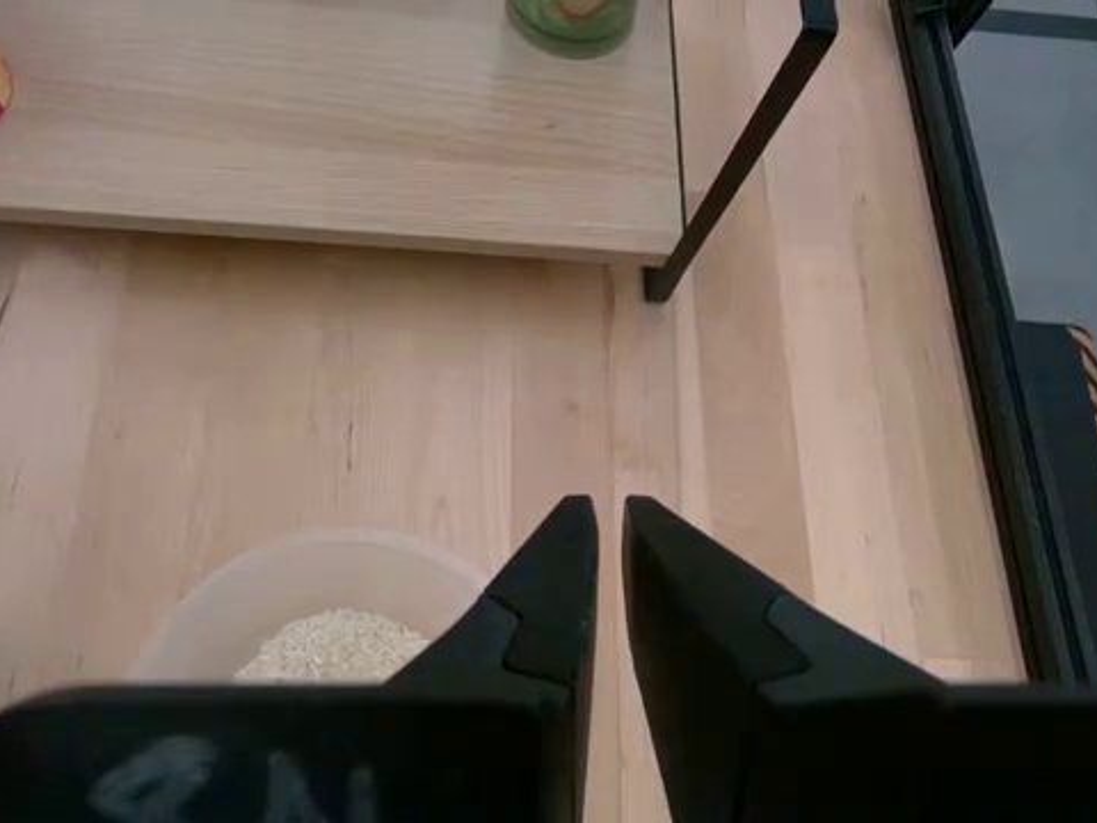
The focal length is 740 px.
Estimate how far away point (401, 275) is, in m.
0.37
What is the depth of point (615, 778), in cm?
30.9
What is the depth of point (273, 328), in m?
0.35
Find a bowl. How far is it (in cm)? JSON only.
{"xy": [375, 572], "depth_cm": 29.5}
